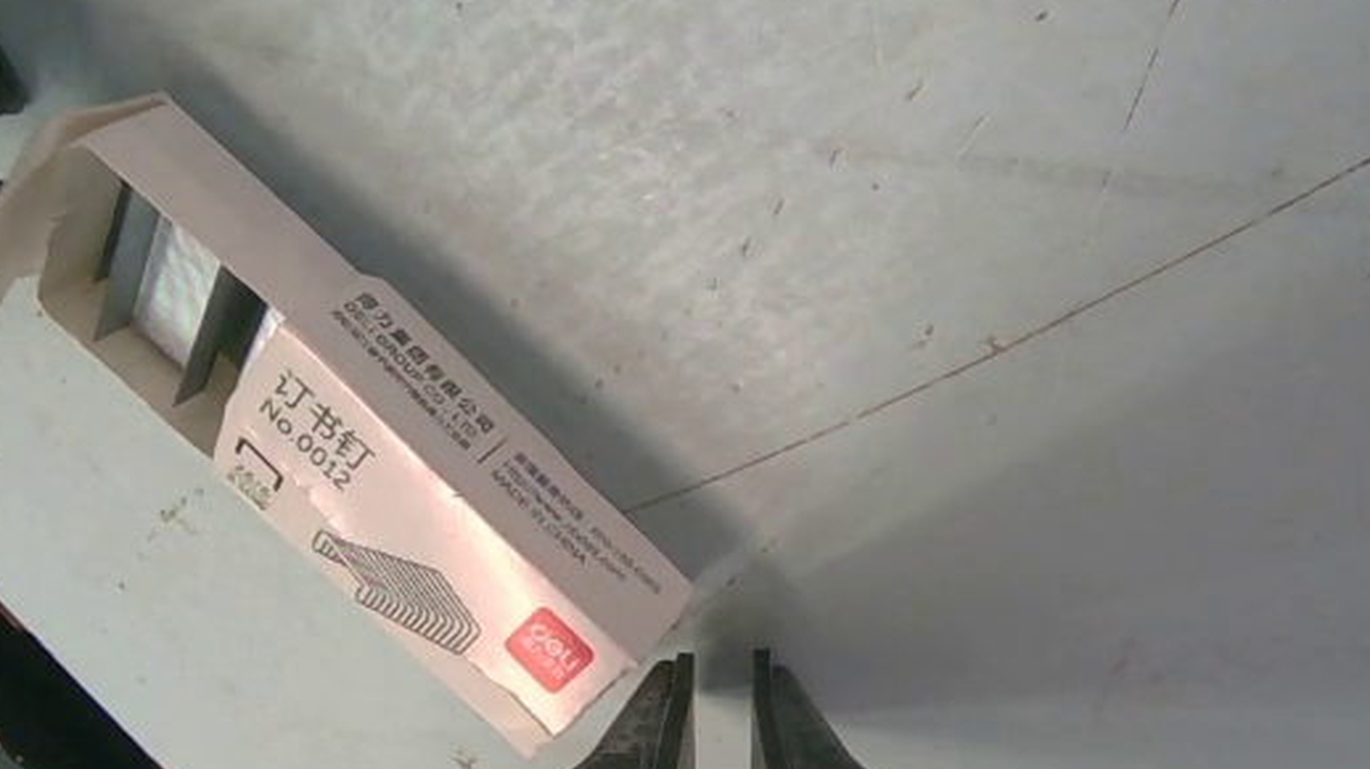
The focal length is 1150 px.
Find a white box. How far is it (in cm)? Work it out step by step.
Position in the image: (361, 432)
Opposite edges: (18, 162), (638, 661)
Size in the image = sqrt((638 - 18)^2 + (661 - 162)^2) = 796 px
Real size: about 8.5 cm
Distance = focal length * real size / size in the image = 1150 * 8.5 / 796 = 12.3 cm
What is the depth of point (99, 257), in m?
0.132
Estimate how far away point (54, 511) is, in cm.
18.1
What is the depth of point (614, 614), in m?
0.128
